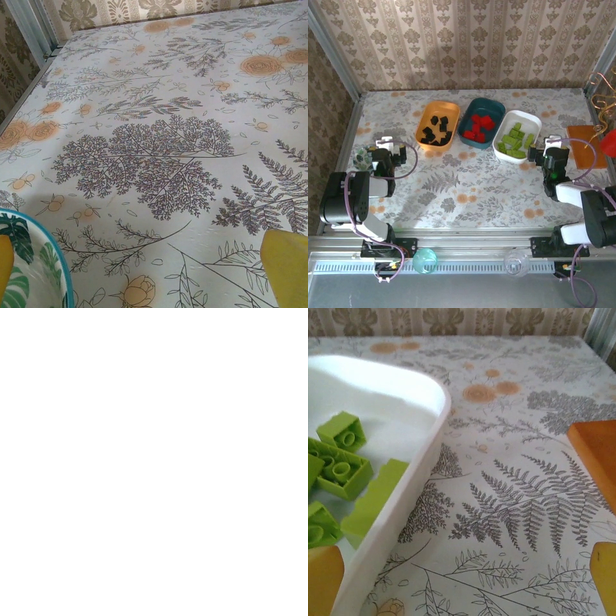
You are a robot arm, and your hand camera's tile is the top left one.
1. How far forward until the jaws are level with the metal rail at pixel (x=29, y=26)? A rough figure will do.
0.40m.
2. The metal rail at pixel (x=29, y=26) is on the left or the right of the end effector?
Left.
